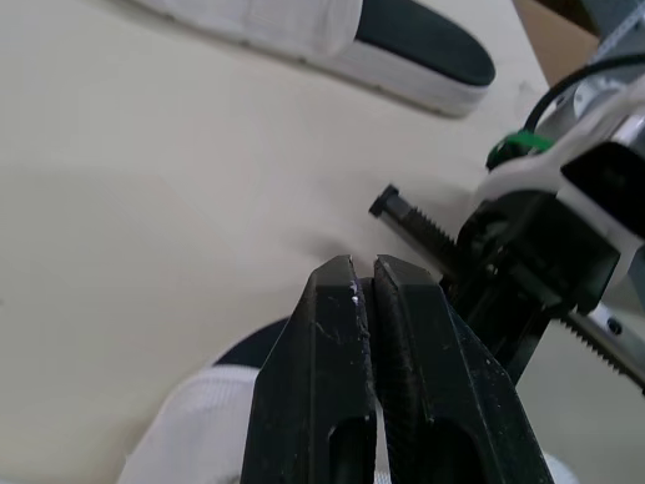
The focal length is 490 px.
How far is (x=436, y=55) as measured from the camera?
299 millimetres

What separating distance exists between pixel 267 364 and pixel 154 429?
8.7 cm

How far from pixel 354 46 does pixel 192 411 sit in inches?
8.65

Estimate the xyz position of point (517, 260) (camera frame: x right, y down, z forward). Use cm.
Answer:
(6.6, 0.6, 16.5)

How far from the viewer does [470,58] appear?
0.321m

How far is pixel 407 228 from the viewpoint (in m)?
0.194

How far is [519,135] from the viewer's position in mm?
202

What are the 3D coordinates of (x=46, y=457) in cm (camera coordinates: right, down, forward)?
(-7.3, 5.7, 12.8)

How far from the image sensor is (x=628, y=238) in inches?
6.44

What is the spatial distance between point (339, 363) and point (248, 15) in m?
0.239

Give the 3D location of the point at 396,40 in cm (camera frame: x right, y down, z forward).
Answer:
(4.3, -11.9, 28.7)

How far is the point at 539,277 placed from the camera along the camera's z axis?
0.537 ft

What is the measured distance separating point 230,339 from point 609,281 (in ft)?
0.426

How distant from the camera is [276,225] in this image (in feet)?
0.678

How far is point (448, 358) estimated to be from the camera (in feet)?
0.217

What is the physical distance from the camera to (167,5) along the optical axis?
247 millimetres

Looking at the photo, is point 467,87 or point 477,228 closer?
point 477,228

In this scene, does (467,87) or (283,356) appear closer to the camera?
(283,356)

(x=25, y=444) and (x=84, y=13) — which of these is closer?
(x=25, y=444)

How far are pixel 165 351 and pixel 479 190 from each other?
13.7 cm

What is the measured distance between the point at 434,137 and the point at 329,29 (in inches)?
3.51

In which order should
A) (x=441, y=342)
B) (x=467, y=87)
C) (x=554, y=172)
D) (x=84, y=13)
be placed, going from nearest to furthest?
(x=441, y=342), (x=554, y=172), (x=84, y=13), (x=467, y=87)

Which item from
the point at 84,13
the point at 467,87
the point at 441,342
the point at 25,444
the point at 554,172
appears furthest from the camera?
the point at 467,87
